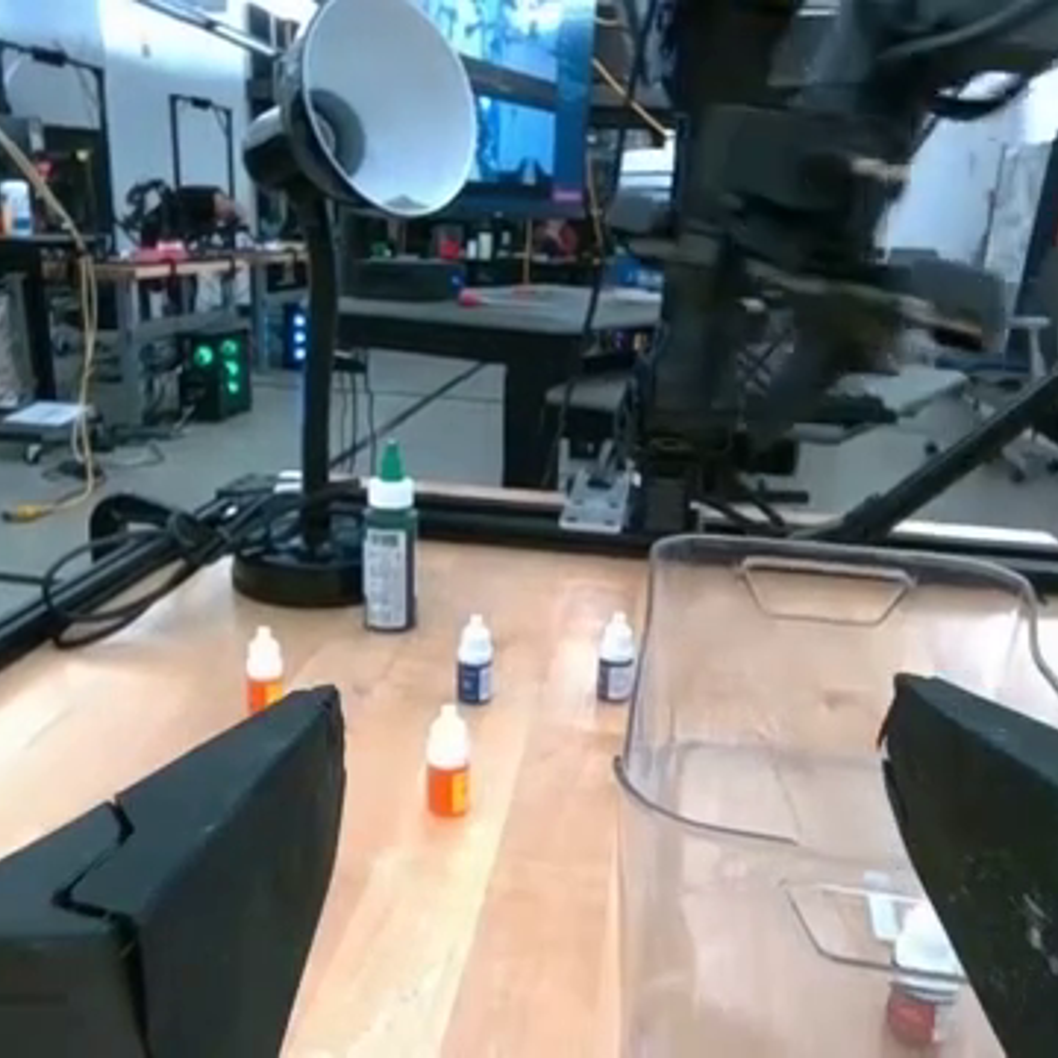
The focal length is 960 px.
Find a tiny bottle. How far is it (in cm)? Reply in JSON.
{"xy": [448, 745], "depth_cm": 43.2}
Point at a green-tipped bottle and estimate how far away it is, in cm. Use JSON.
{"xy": [389, 530], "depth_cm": 59.3}
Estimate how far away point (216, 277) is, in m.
5.031
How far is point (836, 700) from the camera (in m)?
0.527
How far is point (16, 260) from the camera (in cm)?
404.4
